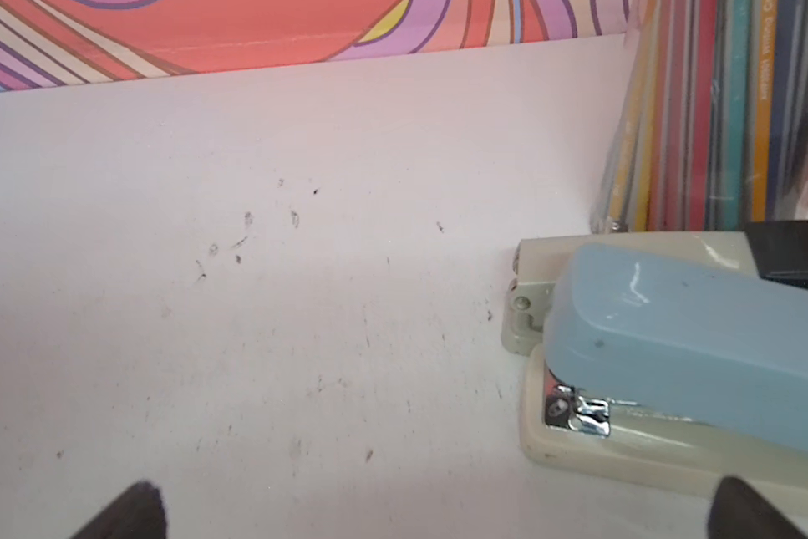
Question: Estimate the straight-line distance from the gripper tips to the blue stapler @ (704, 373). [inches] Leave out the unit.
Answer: 3.7

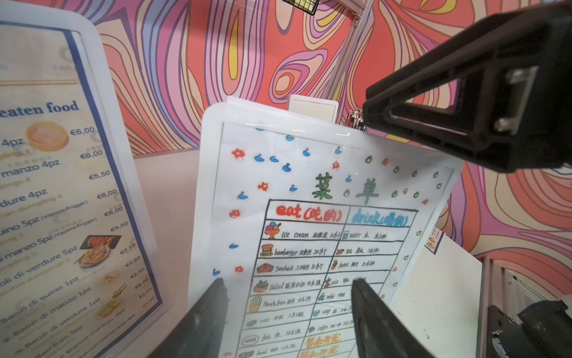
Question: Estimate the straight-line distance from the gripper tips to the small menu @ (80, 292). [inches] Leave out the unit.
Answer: 8.0

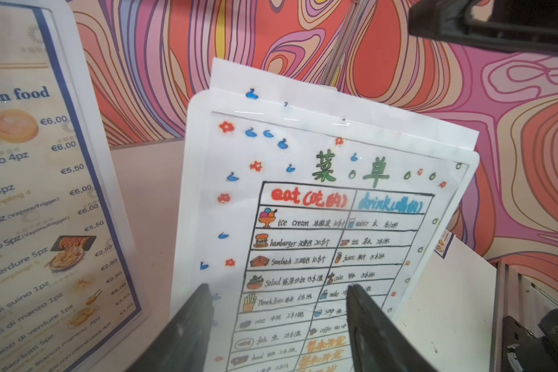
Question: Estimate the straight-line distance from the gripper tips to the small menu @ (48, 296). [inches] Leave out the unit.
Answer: 7.9

